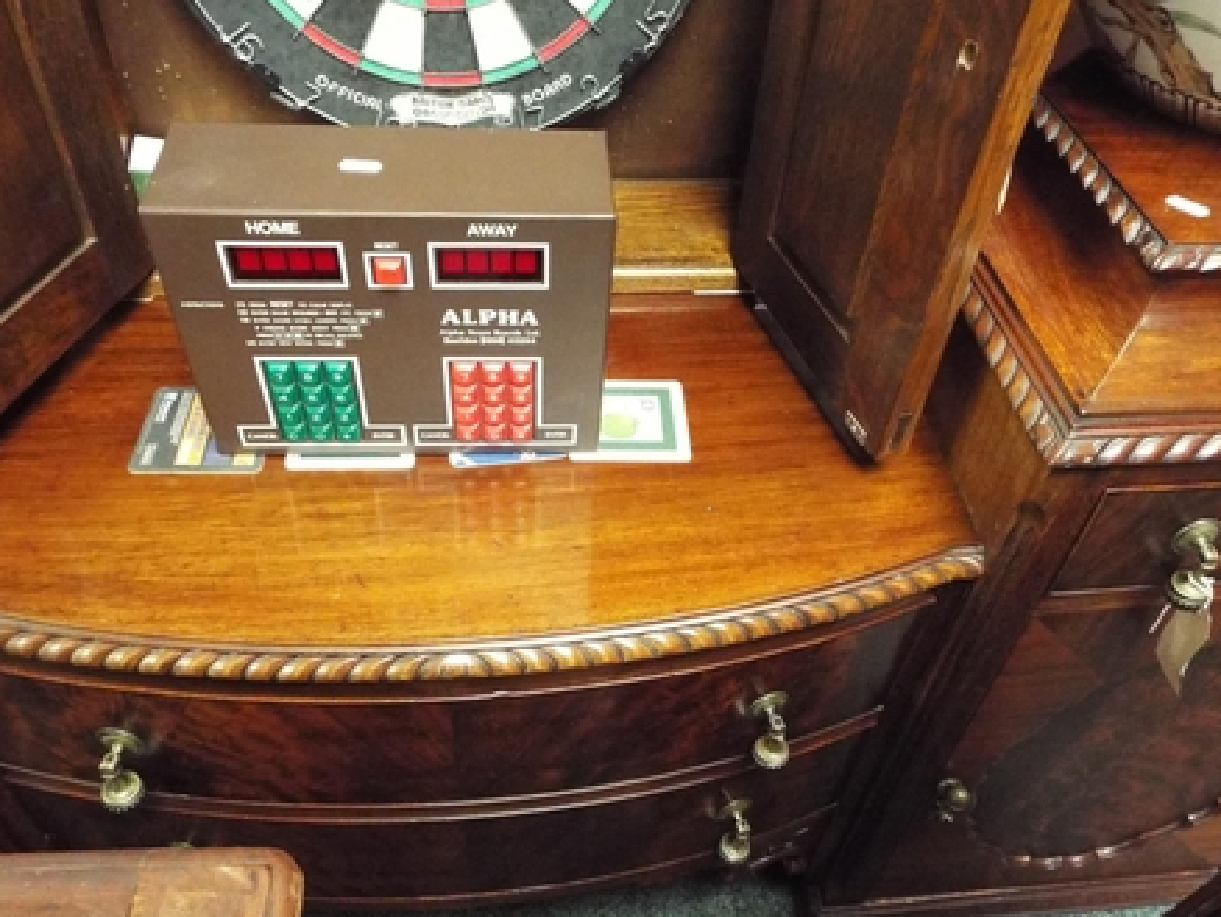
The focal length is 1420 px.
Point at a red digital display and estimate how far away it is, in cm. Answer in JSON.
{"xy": [282, 263], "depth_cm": 103.2}
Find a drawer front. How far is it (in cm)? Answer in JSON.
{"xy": [425, 734], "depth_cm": 113.2}
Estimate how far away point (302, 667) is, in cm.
103.2
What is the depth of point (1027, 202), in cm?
116.8
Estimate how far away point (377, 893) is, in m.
1.341
